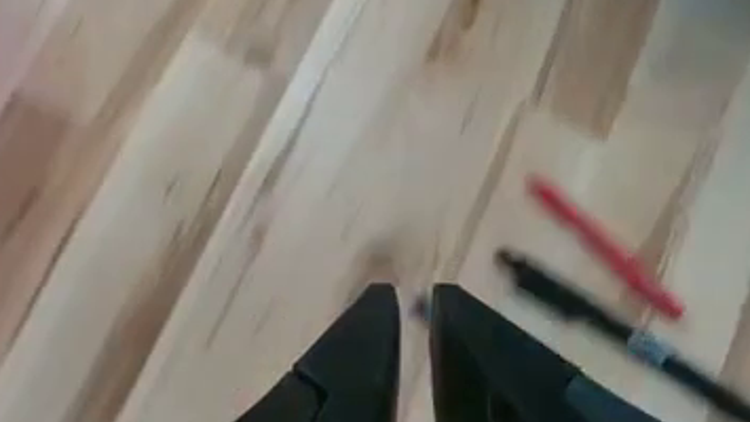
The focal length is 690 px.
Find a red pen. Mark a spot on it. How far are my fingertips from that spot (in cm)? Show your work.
Where the fingertips would meet: pixel (425, 320), depth: about 11.0 cm
Red pen: pixel (617, 258), depth: about 28.9 cm
Ahead = object depth - fingertip depth = 28.9 - 11.0 = 17.9 cm
Right of the fingertips: about 9.8 cm
Down from the fingertips: about 0.5 cm
Straight-line distance = sqrt(ahead^2 + right^2 + down^2) = sqrt(17.9^2 + 9.8^2 + 0.5^2) = 20.4 cm
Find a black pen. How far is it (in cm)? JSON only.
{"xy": [552, 292], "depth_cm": 28.0}
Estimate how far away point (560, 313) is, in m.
0.281
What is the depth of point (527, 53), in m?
0.295
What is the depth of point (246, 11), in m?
0.273
